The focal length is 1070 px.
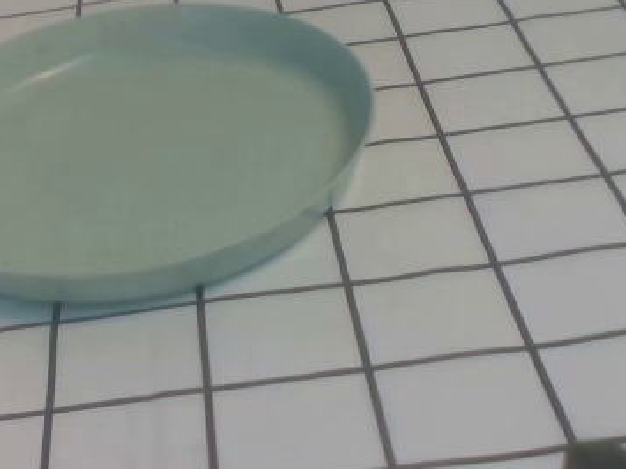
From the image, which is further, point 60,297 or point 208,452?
point 60,297

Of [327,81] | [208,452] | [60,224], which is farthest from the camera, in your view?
[327,81]

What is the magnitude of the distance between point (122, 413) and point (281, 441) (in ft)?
0.164

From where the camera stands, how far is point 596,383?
1.026 ft

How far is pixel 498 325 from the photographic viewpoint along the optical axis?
1.097 ft

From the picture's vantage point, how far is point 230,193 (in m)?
0.392

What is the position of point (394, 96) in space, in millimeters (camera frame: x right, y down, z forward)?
(33, -56, 446)

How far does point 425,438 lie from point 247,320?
7.5 cm

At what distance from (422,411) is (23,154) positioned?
0.204 m

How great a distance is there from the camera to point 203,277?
0.349 metres

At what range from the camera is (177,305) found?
35.1cm

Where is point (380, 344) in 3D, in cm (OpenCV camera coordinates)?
(2.1, 3.4, 33.0)

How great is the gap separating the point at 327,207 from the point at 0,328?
4.69 inches

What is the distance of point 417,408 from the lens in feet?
1.013

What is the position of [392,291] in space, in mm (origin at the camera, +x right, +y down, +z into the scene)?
(26, 19, 350)

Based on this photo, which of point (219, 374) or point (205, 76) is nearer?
point (219, 374)

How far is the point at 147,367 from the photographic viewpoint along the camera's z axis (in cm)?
32.9

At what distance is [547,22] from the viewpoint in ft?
1.592

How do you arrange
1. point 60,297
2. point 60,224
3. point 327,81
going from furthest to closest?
point 327,81 → point 60,224 → point 60,297

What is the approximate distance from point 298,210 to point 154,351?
68 mm

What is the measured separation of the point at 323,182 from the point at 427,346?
87 mm

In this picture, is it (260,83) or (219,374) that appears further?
(260,83)

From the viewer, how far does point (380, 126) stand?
428 millimetres
